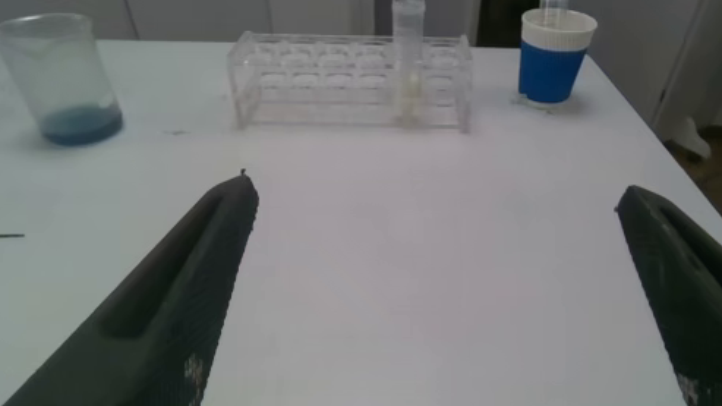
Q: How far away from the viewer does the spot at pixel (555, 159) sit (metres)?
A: 0.443m
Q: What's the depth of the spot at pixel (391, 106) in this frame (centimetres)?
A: 50.1cm
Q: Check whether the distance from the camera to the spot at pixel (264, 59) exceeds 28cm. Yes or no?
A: yes
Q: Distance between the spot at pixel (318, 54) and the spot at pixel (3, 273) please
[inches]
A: 13.3in
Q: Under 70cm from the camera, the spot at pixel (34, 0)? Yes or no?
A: no
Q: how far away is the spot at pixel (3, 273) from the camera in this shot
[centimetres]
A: 34.9cm
